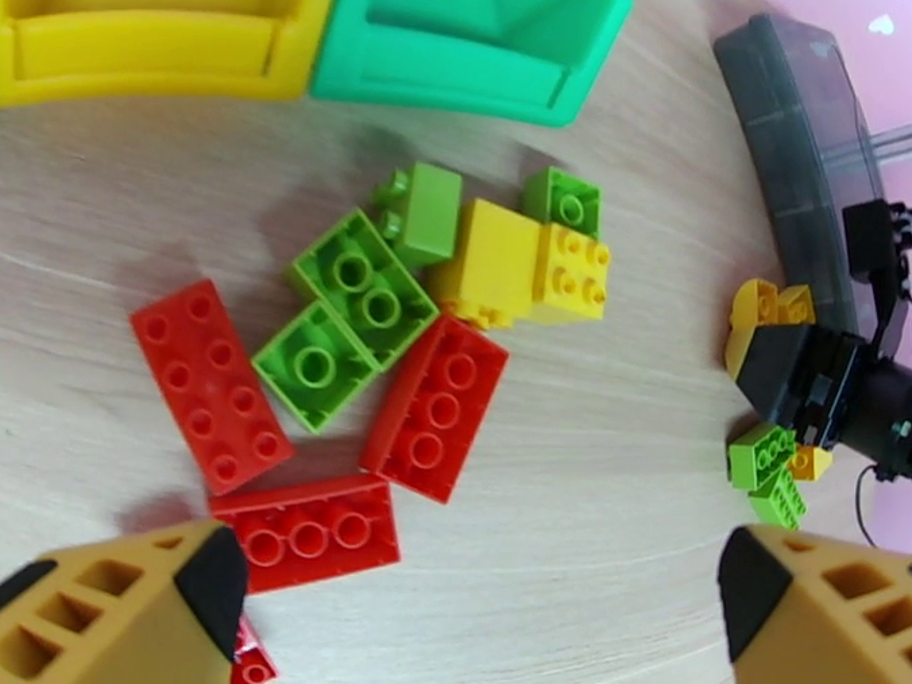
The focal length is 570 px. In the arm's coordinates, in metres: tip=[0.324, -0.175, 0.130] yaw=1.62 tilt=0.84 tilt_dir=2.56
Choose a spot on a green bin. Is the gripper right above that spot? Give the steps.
Green bin: pixel (514, 11)
Spot straight below the gripper: (298, 466)
Offset right in the image ≈ 0.085 m
Offset up in the image ≈ 0.207 m
Image right, in the arm's axes = (cos(yaw), sin(yaw)) = (cos(1.62), sin(1.62)) = (-0.049, 0.999)
Image up, in the arm's axes = (-sin(yaw), cos(yaw)) = (-0.999, -0.049)
Move = offset right · image right + offset up · image up = 0.085 · (-0.049, 0.999) + 0.207 · (-0.999, -0.049) = (-0.211, 0.075) m
Goal = tip + move = (0.324, -0.175) + (-0.211, 0.075) = (0.113, -0.100) m
Distance to move = √((-0.211)² + 0.075²) = 0.224 m
Lined up (within 0.02 m)? 0.224 ≥ 0.02, so no
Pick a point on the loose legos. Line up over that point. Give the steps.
Loose legos: pixel (393, 323)
Spot straight below the gripper: (298, 466)
Offset right in the image ≈ 0.028 m
Offset up in the image ≈ 0.053 m
Image right, in the arm's axes = (cos(yaw), sin(yaw)) = (cos(1.62), sin(1.62)) = (-0.049, 0.999)
Image up, in the arm's axes = (-sin(yaw), cos(yaw)) = (-0.999, -0.049)
Move = offset right · image right + offset up · image up = 0.028 · (-0.049, 0.999) + 0.053 · (-0.999, -0.049) = (-0.054, 0.025) m
Goal = tip + move = (0.324, -0.175) + (-0.054, 0.025) = (0.270, -0.150) m
Distance to move = √((-0.054)² + 0.025²) = 0.060 m
Lined up before the move (within 0.02 m)? 0.060 ≥ 0.02, so no
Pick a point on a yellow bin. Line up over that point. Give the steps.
Yellow bin: pixel (138, 46)
Spot straight below the gripper: (298, 466)
Offset right in the image ≈ -0.075 m
Offset up in the image ≈ 0.128 m
Image right, in the arm's axes = (cos(yaw), sin(yaw)) = (cos(1.62), sin(1.62)) = (-0.049, 0.999)
Image up, in the arm's axes = (-sin(yaw), cos(yaw)) = (-0.999, -0.049)
Move = offset right · image right + offset up · image up = -0.075 · (-0.049, 0.999) + 0.128 · (-0.999, -0.049) = (-0.124, -0.081) m
Goal = tip + move = (0.324, -0.175) + (-0.124, -0.081) = (0.200, -0.256) m
Distance to move = √((-0.124)² + (-0.081)²) = 0.148 m
Lined up before the move (within 0.02 m)? 0.148 ≥ 0.02, so no
